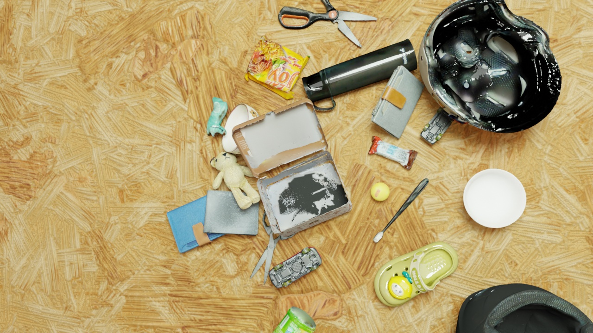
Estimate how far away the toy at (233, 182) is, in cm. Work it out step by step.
Opposite edges: (211, 159), (258, 202)
Physical size across the view ≈ 14.2 cm
Apparent size = √((258 - 211)² + (202 - 159)²) = 64 px
Focal length ≈ 430 px
Depth = focal length × physical size / apparent size = 430 × 14.2 / 64 = 95.4 cm
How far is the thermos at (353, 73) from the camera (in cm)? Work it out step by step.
Opposite edges: (305, 91), (414, 52)
Physical size across the view ≈ 25.6 cm
Apparent size = √((414 - 305)² + (91 - 52)²) = 116 px
Depth = focal length × physical size / apparent size = 430 × 25.6 / 116 = 94.9 cm
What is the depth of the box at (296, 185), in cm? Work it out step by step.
Opposite edges: (268, 112), (315, 225)
Physical size across the view ≈ 26.1 cm
Apparent size = √((315 - 268)² + (225 - 112)²) = 122 px
Depth = focal length × physical size / apparent size = 430 × 26.1 / 122 = 92.0 cm
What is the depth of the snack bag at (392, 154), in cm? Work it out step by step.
Opposite edges: (371, 144), (414, 160)
Physical size across the view ≈ 9.9 cm
Apparent size = √((414 - 371)² + (160 - 144)²) = 46 px
Depth = focal length × physical size / apparent size = 430 × 9.9 / 46 = 92.5 cm
